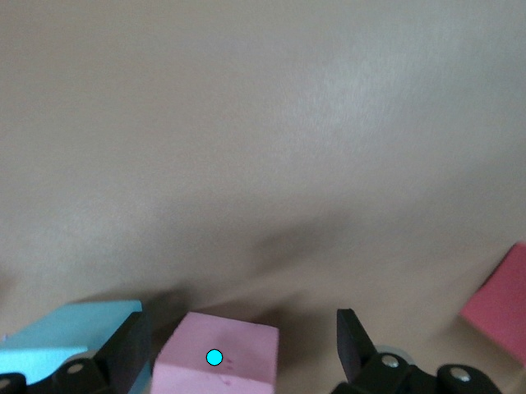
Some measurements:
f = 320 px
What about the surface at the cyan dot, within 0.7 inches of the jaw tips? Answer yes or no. no
